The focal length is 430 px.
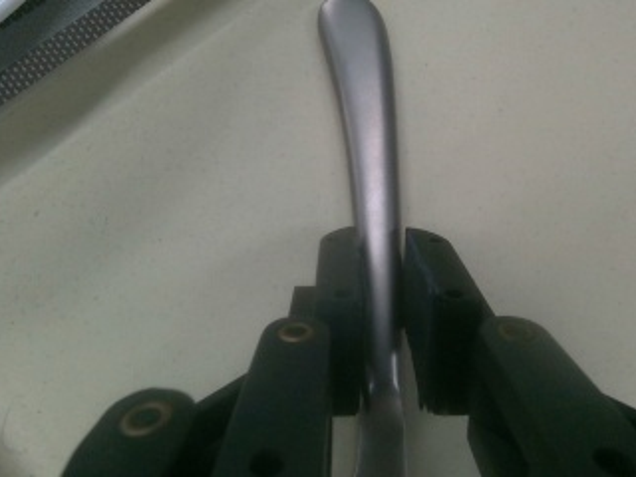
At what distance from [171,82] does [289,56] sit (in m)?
0.034

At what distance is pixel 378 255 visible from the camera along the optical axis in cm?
9.4

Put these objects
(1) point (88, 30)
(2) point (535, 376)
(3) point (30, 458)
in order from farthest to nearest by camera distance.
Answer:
(1) point (88, 30) > (3) point (30, 458) > (2) point (535, 376)

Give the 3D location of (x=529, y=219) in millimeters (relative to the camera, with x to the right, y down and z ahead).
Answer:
(59, -5, 116)

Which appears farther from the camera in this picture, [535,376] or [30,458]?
[30,458]

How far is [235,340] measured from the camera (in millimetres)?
113

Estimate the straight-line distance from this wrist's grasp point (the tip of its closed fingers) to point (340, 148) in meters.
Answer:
0.033

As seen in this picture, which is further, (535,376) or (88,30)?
(88,30)

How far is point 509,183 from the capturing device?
0.387ft

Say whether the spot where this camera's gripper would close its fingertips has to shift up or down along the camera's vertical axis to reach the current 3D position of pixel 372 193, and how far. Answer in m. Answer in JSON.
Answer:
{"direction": "up", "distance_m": 0.018}

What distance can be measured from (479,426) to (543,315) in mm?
54

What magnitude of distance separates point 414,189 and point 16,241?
0.350 ft

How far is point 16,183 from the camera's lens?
11.9cm

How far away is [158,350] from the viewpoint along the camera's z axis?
113 mm

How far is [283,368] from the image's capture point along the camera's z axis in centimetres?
6.3

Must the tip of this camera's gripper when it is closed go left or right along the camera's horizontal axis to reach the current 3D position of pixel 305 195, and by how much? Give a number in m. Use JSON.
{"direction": "left", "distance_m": 0.019}

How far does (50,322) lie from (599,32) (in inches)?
6.88

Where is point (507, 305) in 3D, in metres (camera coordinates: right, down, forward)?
(0.051, 0.018, 0.113)

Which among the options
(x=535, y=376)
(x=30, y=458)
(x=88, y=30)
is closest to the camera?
(x=535, y=376)

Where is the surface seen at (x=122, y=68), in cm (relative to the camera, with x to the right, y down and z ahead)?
(-5.3, -4.6, 12.0)

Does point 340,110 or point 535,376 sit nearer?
point 535,376

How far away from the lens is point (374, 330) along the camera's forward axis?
0.093m

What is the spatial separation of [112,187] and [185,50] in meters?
0.044

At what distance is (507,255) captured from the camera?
0.115m

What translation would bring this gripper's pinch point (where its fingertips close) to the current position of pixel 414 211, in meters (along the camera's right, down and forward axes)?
(0.010, -0.015, 0.001)

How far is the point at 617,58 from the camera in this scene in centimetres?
12.3
